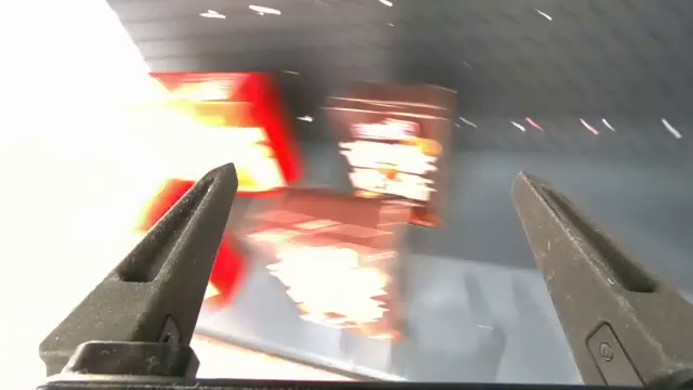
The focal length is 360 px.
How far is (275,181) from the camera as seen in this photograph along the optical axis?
0.43 meters

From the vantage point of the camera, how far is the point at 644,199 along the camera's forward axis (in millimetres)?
374

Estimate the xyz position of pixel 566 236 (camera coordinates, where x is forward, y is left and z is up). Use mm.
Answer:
(85, -53, -9)

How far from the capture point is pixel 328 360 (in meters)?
0.32

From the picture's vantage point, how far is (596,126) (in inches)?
15.56

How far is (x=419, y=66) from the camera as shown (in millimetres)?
398

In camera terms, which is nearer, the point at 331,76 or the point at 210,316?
the point at 210,316

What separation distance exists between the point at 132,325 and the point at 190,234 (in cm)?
2.5

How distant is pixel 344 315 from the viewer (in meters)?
0.31

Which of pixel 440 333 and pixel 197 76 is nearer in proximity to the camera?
pixel 440 333

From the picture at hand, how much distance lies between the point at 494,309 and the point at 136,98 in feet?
1.41

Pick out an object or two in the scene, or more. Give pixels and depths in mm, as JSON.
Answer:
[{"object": "red box", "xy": [222, 124], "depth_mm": 367}]

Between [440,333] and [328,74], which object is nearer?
[440,333]

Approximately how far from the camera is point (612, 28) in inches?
12.86

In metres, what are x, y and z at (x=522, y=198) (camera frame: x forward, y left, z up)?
(0.108, -0.054, 0.000)

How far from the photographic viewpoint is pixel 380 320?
11.45 inches

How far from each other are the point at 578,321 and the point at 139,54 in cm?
58.5

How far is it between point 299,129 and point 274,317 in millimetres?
272
